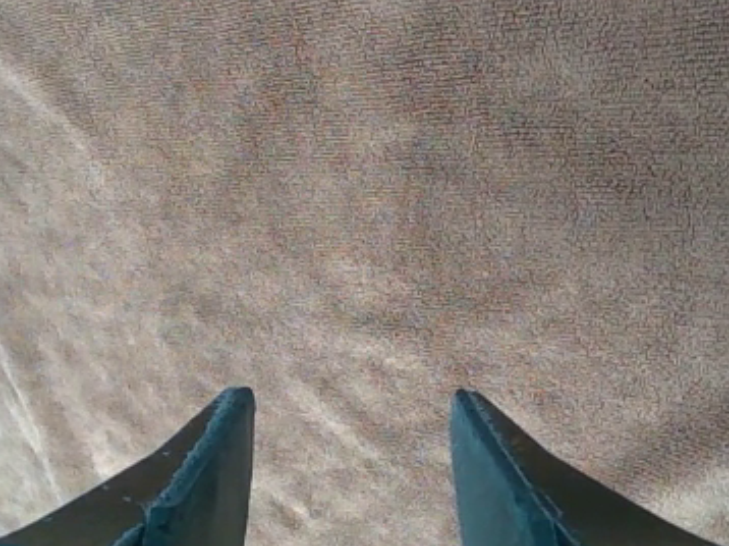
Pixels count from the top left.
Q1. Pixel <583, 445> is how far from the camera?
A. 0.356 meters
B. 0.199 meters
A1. B.

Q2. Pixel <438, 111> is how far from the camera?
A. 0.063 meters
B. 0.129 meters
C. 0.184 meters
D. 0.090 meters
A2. C.

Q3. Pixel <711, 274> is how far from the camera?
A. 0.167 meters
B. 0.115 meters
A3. A.

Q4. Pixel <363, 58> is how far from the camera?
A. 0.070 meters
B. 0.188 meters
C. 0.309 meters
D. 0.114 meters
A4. B.

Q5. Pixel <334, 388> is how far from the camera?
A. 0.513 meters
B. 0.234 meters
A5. B.

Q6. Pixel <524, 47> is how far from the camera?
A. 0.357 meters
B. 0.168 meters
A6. B.

